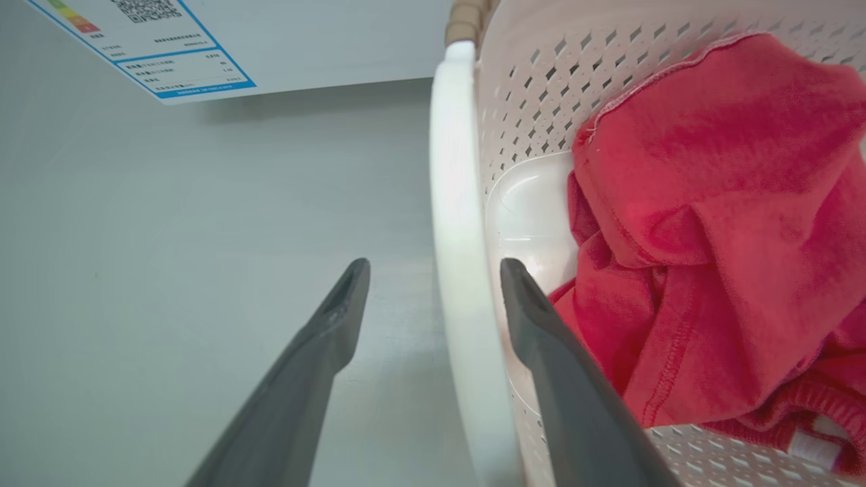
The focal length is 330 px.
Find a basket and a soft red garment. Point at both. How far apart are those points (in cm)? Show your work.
Basket: at (566, 51), depth ≈ 14.7 cm
Soft red garment: at (711, 305), depth ≈ 14.3 cm
Gap across the image ≈ 13.0 cm
Depth gap = 14.7 - 14.3 = 0.4 cm
Total distance = sqrt(gap across the image^2 + depth gap^2) = sqrt(13.0^2 + 0.4^2) = 13.0 cm
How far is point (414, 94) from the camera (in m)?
0.254
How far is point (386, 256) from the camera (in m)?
0.234
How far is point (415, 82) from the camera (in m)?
0.256
